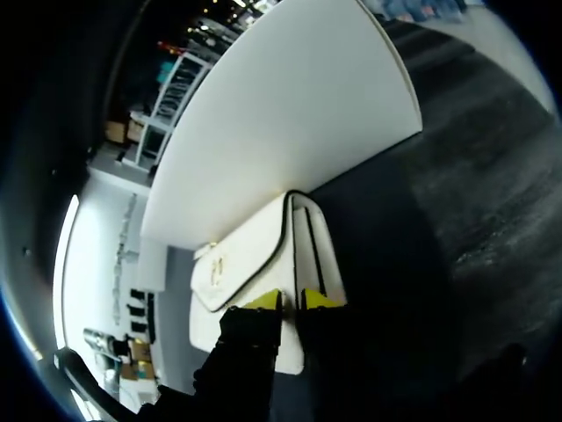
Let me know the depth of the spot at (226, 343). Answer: about 62 millimetres
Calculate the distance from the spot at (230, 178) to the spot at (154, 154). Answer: about 4015 millimetres
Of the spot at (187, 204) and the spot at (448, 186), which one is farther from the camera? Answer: the spot at (187, 204)
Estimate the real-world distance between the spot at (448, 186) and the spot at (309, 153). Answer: about 113 millimetres
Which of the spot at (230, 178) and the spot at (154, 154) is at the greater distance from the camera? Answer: the spot at (154, 154)
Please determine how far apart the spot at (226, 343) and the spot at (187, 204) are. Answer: about 166 millimetres
